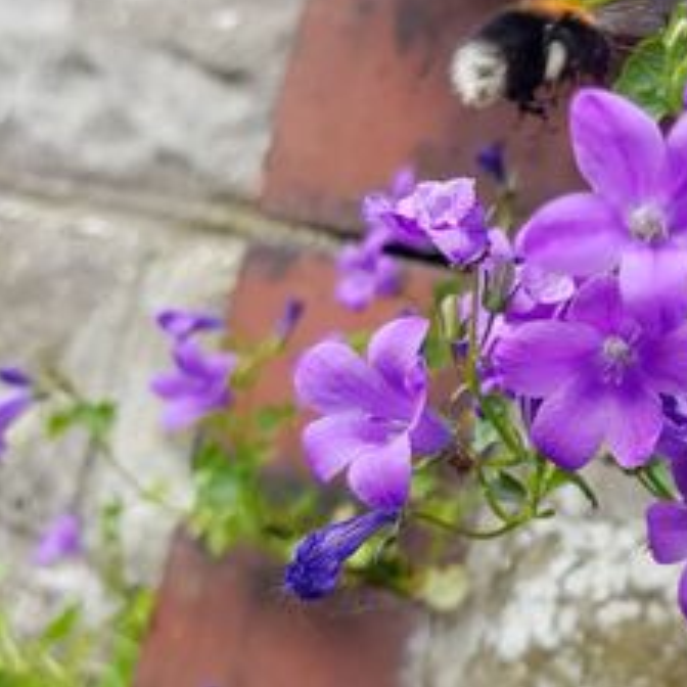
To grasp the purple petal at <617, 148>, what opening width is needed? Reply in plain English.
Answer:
About 0.008 meters, judging by the image.
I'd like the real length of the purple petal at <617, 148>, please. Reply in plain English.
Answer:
Roughly 0.012 meters.
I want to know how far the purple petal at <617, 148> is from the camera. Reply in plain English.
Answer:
0.262 meters.
